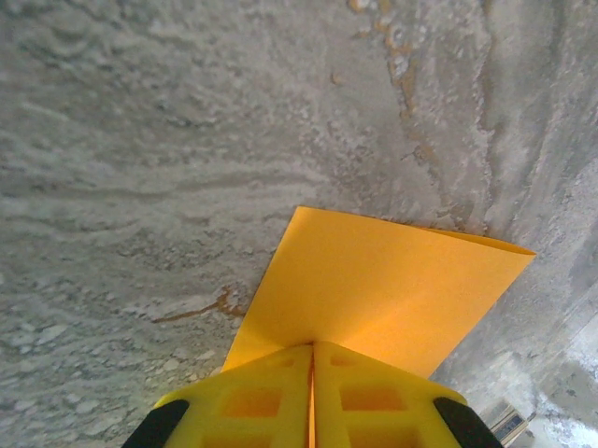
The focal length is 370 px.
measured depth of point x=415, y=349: 127 millimeters
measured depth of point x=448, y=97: 66 millimeters
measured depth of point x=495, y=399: 303 millimeters
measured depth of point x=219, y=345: 72 millimeters
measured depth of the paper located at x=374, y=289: 90 millimeters
